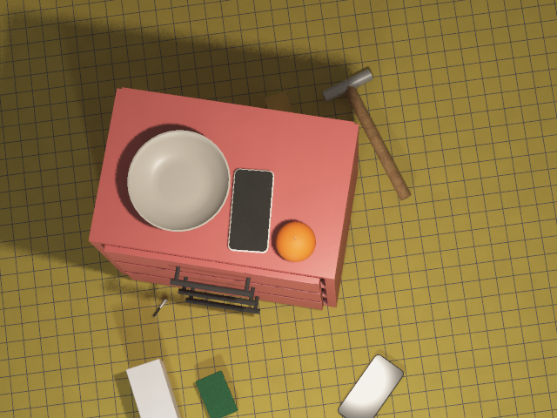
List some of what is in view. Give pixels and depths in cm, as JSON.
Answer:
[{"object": "bowl", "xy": [178, 180], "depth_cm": 287.6}, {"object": "phone", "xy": [371, 389], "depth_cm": 322.4}]

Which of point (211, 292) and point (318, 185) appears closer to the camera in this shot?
point (318, 185)

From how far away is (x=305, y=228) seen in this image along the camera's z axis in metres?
2.794

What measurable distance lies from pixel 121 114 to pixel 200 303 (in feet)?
1.594

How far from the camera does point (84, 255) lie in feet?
10.857

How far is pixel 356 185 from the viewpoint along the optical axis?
331.0 cm

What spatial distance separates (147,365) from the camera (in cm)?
318.2

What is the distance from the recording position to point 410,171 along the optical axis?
3.310 meters

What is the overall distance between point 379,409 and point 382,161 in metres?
0.517

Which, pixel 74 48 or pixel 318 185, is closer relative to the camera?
pixel 318 185

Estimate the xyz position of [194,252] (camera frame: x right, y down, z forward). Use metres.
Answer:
(-0.153, 0.080, 2.855)

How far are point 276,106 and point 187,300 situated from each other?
0.453 metres

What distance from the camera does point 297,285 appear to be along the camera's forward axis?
291.4 centimetres

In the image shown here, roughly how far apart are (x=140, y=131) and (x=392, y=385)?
77.5cm

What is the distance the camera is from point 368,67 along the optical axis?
3.355m

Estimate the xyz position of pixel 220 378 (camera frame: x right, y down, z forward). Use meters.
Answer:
(-0.119, 0.348, 3.226)

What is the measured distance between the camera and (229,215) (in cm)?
286.4
